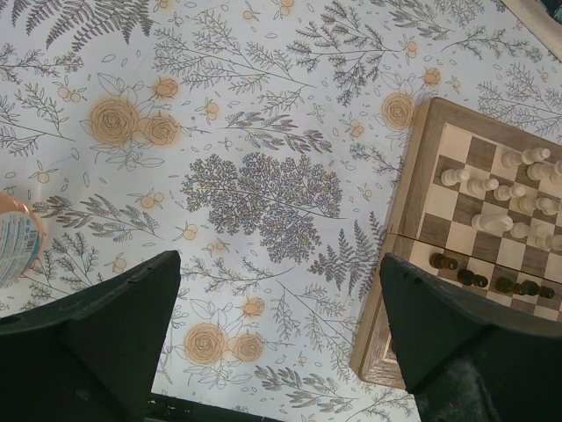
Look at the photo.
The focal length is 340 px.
Prompt: left or right of the gripper, the dark pawn @ (440,261)?
Response: Right.

Prompt: gap between jaw tips and the pale orange bottle?
Response: About 8.8 inches.

Prompt: the depth at the board @ (432,214)?
Response: About 13.2 inches.

Prompt: left/right distance from the fingertips to the floral cloth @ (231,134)
Response: Left by 1.9 inches.

Prompt: How far should the hand move laterally to line up with the board @ (432,214)?
Response: Right by 5.9 inches.

Prompt: What depth does the camera see the dark pawn @ (440,261) at?
Response: About 13.0 inches.

Prompt: What is the depth gap between the gripper fingertips and the floral cloth, along the approach direction only?
Response: About 7.4 inches.

